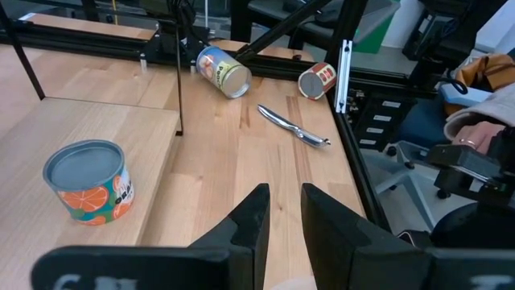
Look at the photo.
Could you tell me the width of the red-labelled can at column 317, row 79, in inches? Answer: Approximately 2.3 inches.
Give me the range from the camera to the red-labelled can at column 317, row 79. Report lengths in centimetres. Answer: Looks like 53.6 centimetres.
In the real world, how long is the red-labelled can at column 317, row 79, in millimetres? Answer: Probably 83 millimetres.
